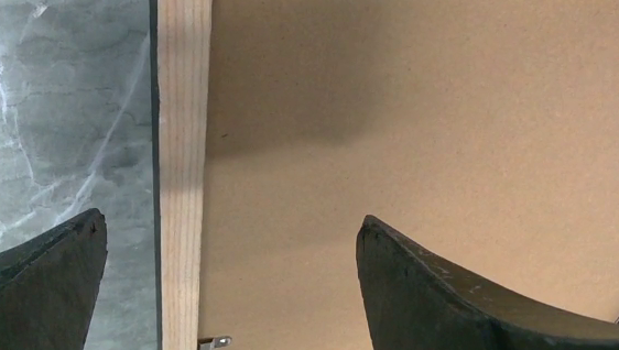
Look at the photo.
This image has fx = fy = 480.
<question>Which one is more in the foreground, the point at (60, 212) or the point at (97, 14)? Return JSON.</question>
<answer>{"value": "point at (97, 14)"}</answer>
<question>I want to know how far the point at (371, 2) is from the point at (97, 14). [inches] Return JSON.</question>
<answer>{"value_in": 3.4}</answer>
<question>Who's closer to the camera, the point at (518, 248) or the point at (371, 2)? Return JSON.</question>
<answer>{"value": "point at (371, 2)"}</answer>
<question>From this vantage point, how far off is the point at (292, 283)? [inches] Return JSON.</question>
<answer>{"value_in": 8.7}</answer>
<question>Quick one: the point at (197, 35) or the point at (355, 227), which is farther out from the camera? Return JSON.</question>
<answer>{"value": "point at (355, 227)"}</answer>
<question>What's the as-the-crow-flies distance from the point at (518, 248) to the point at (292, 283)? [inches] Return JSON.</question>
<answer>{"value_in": 5.1}</answer>
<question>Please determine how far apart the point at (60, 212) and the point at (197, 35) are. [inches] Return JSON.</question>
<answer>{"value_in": 3.4}</answer>
